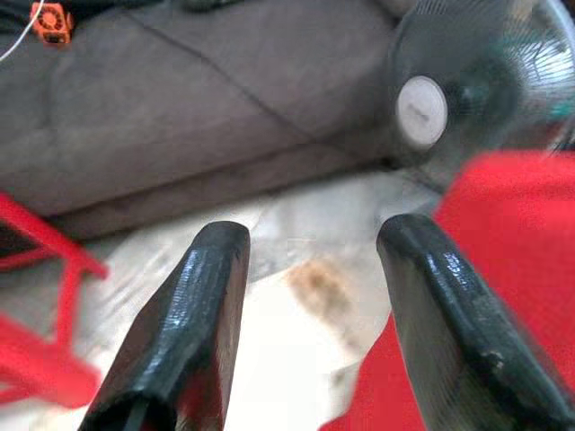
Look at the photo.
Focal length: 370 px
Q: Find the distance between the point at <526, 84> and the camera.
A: The camera sees the point at <526, 84> at a depth of 45.7 centimeters.
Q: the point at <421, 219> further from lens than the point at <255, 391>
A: no
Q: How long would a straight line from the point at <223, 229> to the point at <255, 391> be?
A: The straight-line distance between the point at <223, 229> and the point at <255, 391> is 68.4 centimeters.
